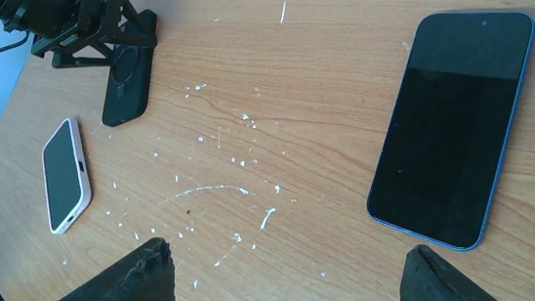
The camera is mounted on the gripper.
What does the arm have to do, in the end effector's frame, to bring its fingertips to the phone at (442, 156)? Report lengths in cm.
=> 9.3 to the right, 5.1 down and 12.9 forward
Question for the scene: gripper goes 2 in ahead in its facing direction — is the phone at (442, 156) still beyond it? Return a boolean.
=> true
